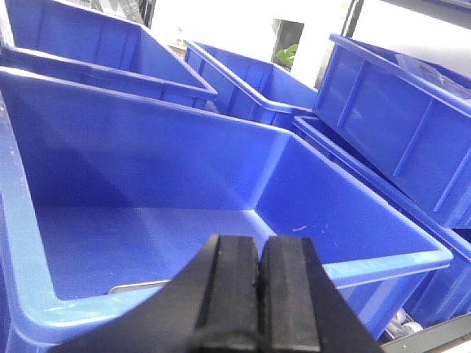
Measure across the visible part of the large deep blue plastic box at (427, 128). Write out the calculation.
Actual size ≈ 16.7 cm
Endpoints: (394, 183), (449, 93)
Size in pixels = √((449 − 394)² + (183 − 93)²) = 105 px
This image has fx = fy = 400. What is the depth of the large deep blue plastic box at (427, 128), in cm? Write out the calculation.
Distance from the camera = focal length × actual size / size in pixels = 400 × 16.7 / 105 = 63.6 cm
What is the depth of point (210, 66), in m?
1.003
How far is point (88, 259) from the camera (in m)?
0.481
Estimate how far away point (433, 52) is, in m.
1.018
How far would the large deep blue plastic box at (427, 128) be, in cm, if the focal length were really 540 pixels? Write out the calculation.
Distance from the camera = focal length × actual size / size in pixels = 540 × 16.7 / 105 = 85.9 cm
